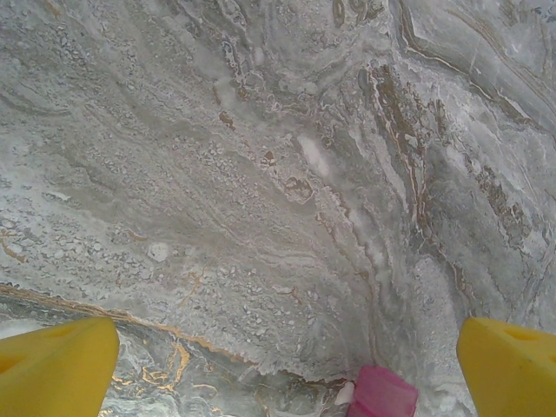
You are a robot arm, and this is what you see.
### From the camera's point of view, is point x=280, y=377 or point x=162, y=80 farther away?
point x=280, y=377

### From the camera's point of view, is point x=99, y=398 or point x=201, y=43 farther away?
point x=201, y=43

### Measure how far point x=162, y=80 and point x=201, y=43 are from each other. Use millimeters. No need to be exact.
32

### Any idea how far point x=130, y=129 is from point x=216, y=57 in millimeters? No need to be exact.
63

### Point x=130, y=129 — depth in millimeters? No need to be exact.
171

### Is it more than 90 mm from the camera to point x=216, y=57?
yes

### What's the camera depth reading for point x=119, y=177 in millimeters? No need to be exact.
170

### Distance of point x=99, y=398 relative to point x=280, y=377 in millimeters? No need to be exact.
157

